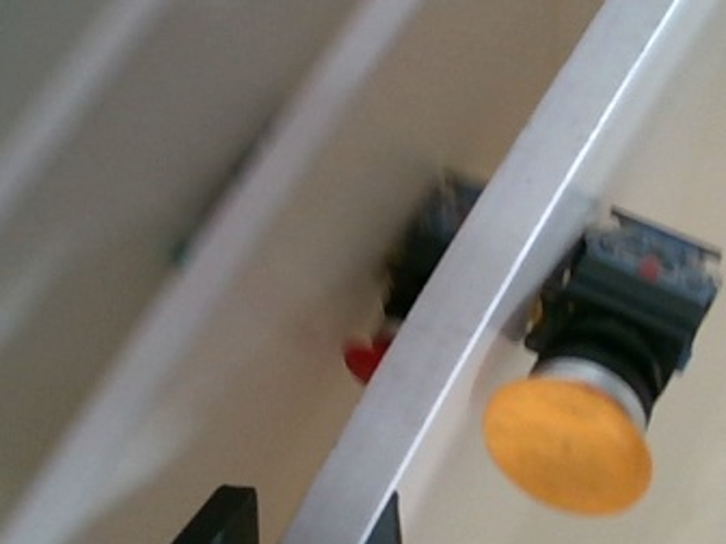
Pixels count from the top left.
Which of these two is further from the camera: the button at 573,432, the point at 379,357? The point at 379,357
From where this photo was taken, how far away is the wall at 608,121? 15.1 cm
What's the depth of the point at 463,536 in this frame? 24.0 cm
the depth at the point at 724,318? 34.8 cm
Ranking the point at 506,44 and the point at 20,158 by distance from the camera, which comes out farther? The point at 506,44
